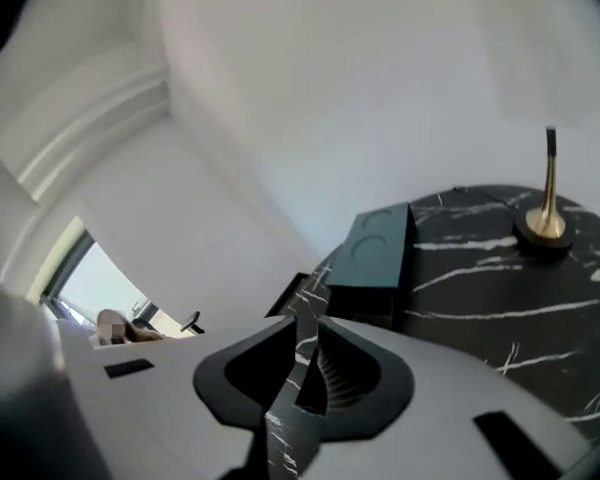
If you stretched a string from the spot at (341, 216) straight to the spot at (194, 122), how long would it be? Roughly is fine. 1.15 m
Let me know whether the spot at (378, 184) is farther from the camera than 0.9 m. Nope
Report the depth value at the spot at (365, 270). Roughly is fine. 0.29 m
